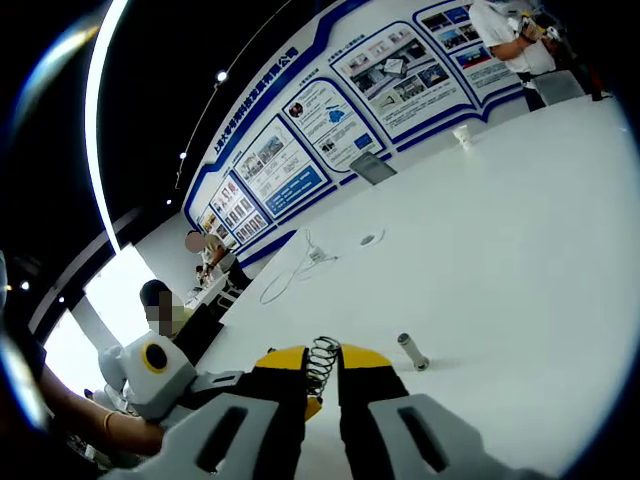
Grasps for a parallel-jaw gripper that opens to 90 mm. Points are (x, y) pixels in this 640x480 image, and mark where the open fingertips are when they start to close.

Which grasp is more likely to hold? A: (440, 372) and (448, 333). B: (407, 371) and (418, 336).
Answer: B

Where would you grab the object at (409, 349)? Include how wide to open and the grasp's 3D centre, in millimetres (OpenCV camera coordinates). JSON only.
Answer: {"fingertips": [[399, 363], [428, 342]], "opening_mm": 34, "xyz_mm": [88, 103, 172]}

